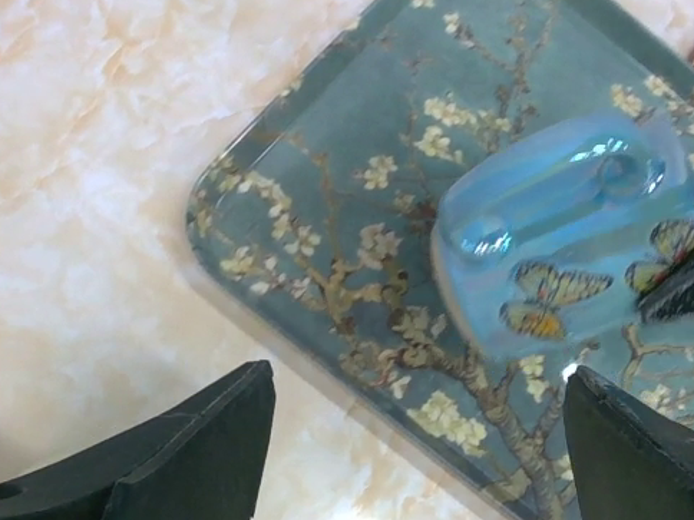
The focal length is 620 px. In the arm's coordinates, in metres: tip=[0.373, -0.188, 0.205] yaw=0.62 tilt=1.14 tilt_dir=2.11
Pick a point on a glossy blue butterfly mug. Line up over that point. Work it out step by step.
Glossy blue butterfly mug: at (574, 217)
Where the gripper would land: (349, 430)
Offset right in the image ~ 0.074 m
Offset up in the image ~ 0.075 m
Image right, in the arm's axes = (cos(yaw), sin(yaw)) = (cos(0.62), sin(0.62)) = (0.814, 0.581)
Image up, in the arm's axes = (-sin(yaw), cos(yaw)) = (-0.581, 0.814)
Move = offset right * image right + offset up * image up = 0.074 * (0.814, 0.581) + 0.075 * (-0.581, 0.814) = (0.017, 0.104) m
Goal = tip + move = (0.373, -0.188) + (0.017, 0.104) = (0.390, -0.084) m
Length of the move = sqrt(0.017**2 + 0.104**2) = 0.105 m
Lined up already (within 0.02 m)? 0.105 >= 0.02, so no
